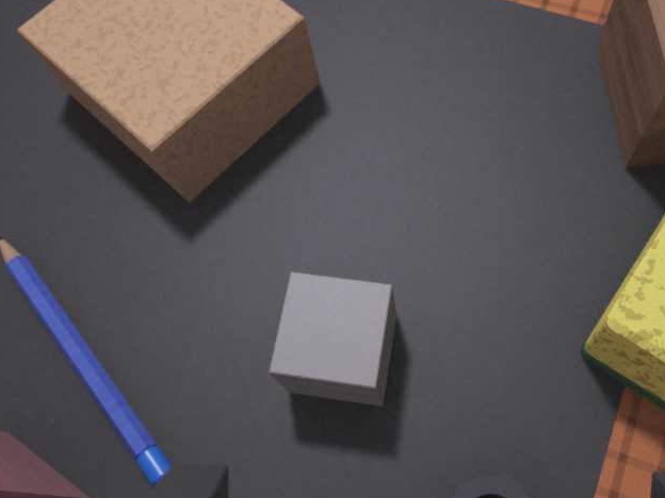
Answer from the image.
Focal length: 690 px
Query: Depth reading at the cube at (335, 338) in meters? Number only.
Result: 0.197
Query: So how far away from us is the pencil at (86, 365) in this picture in meters? Number only.
Result: 0.229
Query: Distance between the spot at pixel (402, 261) and the pencil at (86, 365) please
Answer in meters. Number only.
Result: 0.108
Query: If you measured straight from the cube at (335, 338) to the box at (179, 72) with a ruler, what would you get in meters? Number only.
Result: 0.103
Query: What's farther from the viewpoint: the spot at pixel (272, 298) or the spot at pixel (516, 476)?
Result: spot at pixel (272, 298)
Query: how far away is the box at (179, 72) from the camera in this shot
Answer in meters. Number only.
Result: 0.230
Query: Find the distance between the spot at pixel (488, 114) and the camera. Answer in meters. Number only.
Result: 0.254
